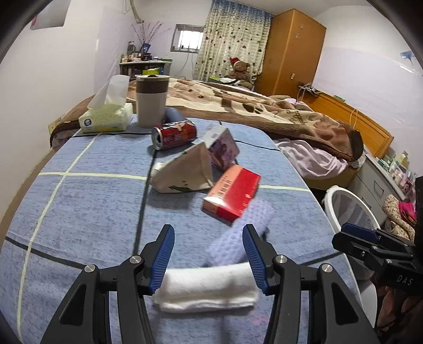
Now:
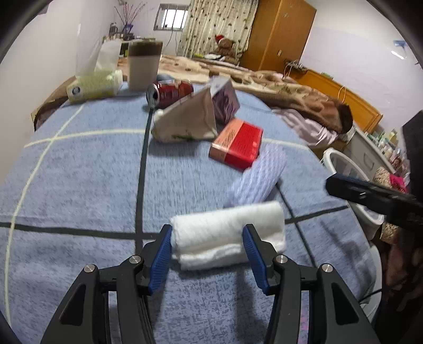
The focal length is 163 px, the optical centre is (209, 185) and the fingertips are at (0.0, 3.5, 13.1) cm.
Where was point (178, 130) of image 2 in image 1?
[175, 182]
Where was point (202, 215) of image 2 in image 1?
[181, 271]
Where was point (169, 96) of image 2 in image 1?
[172, 139]
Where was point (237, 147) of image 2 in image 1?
[228, 200]
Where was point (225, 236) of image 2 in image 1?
[197, 292]
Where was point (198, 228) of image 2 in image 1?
[174, 283]
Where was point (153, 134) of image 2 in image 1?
[152, 185]
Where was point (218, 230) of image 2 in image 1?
[191, 288]
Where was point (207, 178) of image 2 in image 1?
[195, 233]
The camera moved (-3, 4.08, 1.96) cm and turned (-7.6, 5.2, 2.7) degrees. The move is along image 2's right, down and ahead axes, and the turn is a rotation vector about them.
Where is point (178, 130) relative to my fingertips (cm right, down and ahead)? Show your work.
Match in image 1: (175, 182)
Lens distortion: too large to triangulate
Depth by eye ≈ 20.6 cm
Right of the camera ≈ -4.2 cm
Down from the camera ≈ -7.4 cm
Offset = (right, down, depth) − fingertips = (-4.2, -7.4, 20.6) − (0.0, 3.5, 13.1) = (-4.2, -10.9, 7.5) cm
Between the fingers? no
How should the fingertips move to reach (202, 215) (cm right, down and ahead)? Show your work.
Match in image 1: (181, 271)
Lens distortion: too large to triangulate
Depth by eye ≈ 12.1 cm
Right of the camera = (x − centre x) × depth ÷ focal length = (202 − 209) × 12.1 ÷ 163 = -0.5 cm
Down from the camera = (y − centre y) × depth ÷ focal length = (215 − 185) × 12.1 ÷ 163 = 2.2 cm
Offset = (right, down, depth) − fingertips = (-0.5, 2.2, 12.1) − (0.0, 3.5, 13.1) = (-0.5, -1.3, -1.0) cm
Between the fingers? maybe
